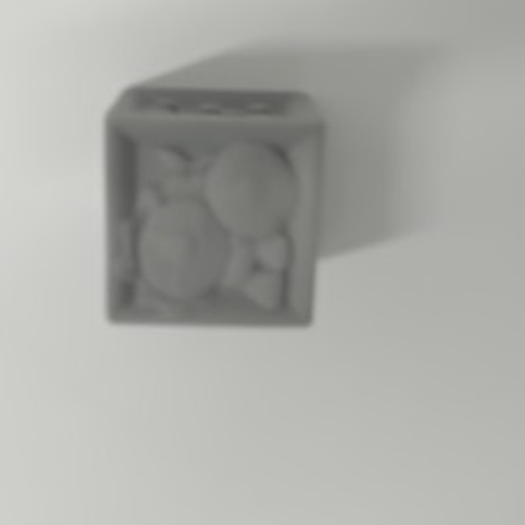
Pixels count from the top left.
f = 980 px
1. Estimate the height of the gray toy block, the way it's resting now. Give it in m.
0.052
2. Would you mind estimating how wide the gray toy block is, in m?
0.052
